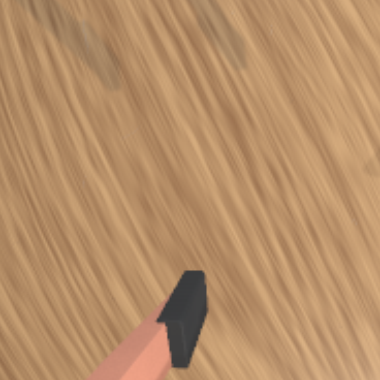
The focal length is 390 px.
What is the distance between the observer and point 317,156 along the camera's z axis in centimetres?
23.8

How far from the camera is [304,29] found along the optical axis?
0.24 m

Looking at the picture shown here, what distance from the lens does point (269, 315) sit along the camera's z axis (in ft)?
0.80

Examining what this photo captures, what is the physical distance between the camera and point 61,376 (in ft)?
0.85

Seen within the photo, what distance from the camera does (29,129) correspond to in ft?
0.85

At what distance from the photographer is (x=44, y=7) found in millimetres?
258

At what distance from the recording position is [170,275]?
0.818ft
